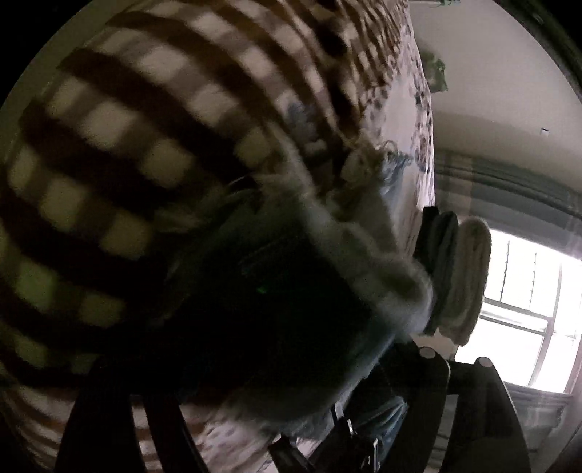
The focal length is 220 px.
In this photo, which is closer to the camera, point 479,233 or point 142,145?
point 142,145

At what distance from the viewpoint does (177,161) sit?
0.319ft

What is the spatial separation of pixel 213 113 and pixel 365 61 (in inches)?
8.41

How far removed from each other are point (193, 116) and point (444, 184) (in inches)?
88.54

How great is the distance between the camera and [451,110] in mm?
1281

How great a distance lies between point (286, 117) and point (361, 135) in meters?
0.10

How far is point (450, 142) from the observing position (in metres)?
1.64

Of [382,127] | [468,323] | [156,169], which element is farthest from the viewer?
[468,323]

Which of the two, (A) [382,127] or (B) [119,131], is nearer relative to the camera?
(B) [119,131]

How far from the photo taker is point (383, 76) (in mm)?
231

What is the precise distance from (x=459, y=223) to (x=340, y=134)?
18.60 inches

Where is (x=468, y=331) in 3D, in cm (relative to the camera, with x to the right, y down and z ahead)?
(42.6, 20.5, 38.5)

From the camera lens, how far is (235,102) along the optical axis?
108 millimetres

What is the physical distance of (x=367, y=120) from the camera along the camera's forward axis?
214 mm

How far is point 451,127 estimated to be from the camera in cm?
146.3

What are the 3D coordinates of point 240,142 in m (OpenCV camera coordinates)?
(-0.031, -0.063, 0.121)

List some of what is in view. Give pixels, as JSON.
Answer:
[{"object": "bright window", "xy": [527, 309]}]

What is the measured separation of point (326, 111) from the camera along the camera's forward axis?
0.17 metres
